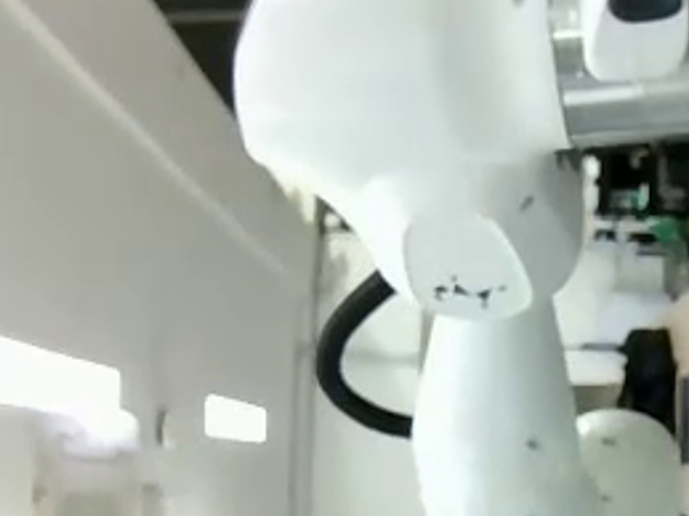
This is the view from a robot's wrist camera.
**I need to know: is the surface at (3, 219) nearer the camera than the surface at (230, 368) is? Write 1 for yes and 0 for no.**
1

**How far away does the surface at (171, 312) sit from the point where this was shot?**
4.03 m.

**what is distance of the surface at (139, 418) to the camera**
3.64 m.

